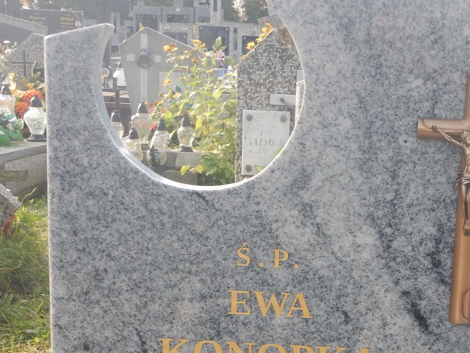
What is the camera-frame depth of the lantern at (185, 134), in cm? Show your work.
Opposite edges: (183, 115), (191, 151)
Actual size across the view ≈ 26.5 cm
Apparent size = √((191 − 183)² + (151 − 115)²) = 37 px
Focal length ≈ 980 px
Depth = focal length × actual size / apparent size = 980 × 26.5 / 37 = 701.9 cm
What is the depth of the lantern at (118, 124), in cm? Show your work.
Opposite edges: (113, 111), (120, 138)
Actual size across the view ≈ 18.7 cm
Apparent size = √((120 − 113)² + (138 − 111)²) = 28 px
Depth = focal length × actual size / apparent size = 980 × 18.7 / 28 = 654.5 cm
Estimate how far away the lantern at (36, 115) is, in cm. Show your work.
Opposite edges: (35, 95), (35, 141)
Actual size across the view ≈ 29.1 cm
Apparent size = 141 − 95 = 46 px
Depth = focal length × actual size / apparent size = 980 × 29.1 / 46 = 620.0 cm
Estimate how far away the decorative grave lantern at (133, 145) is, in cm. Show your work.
Opposite edges: (130, 129), (142, 161)
Actual size across the view ≈ 21.5 cm
Apparent size = √((142 − 130)² + (161 − 129)²) = 34 px
Depth = focal length × actual size / apparent size = 980 × 21.5 / 34 = 619.7 cm
